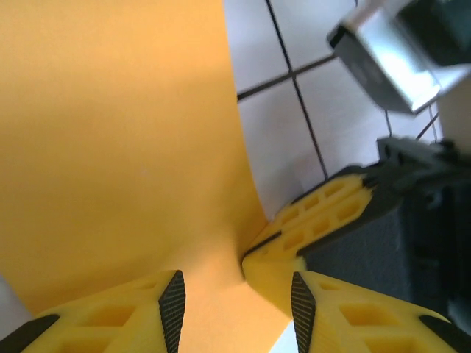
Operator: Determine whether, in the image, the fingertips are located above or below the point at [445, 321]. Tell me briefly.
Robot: The fingertips appear above the point at [445, 321] in the image.
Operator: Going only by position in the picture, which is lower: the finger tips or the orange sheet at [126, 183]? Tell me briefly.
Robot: The finger tips are lower in the picture.
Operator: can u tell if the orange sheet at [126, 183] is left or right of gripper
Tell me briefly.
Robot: Should be left.
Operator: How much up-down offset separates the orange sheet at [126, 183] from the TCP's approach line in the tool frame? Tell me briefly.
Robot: Should be 1 inch up.
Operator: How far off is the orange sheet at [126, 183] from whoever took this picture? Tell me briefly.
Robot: Estimated at 4 inches.
